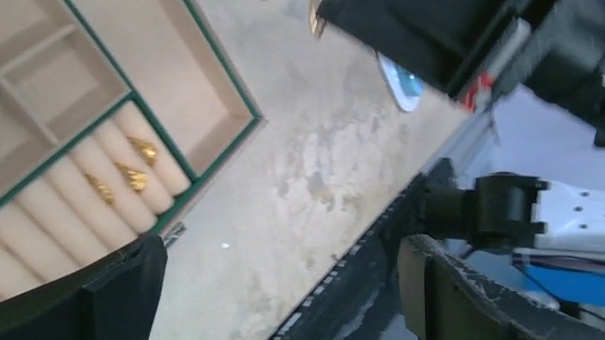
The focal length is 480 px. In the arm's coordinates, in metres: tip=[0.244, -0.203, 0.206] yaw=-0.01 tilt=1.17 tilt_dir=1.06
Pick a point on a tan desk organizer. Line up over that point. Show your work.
Tan desk organizer: at (45, 112)
Where the gripper would land: (86, 234)
Offset right in the image ≈ -0.021 m
Offset up in the image ≈ 0.060 m
Image right, in the arm's axes = (cos(yaw), sin(yaw)) = (cos(-0.01), sin(-0.01)) = (1.000, -0.010)
Image up, in the arm's axes = (-sin(yaw), cos(yaw)) = (0.010, 1.000)
Move = offset right · image right + offset up · image up = -0.021 · (1.000, -0.010) + 0.060 · (0.010, 1.000) = (-0.020, 0.060) m
Goal = tip + move = (0.244, -0.203) + (-0.020, 0.060) = (0.224, -0.143) m
Length of the move = √((-0.020)² + 0.060²) = 0.063 m
Already lined up (within 0.02 m)? 0.063 ≥ 0.02, so no
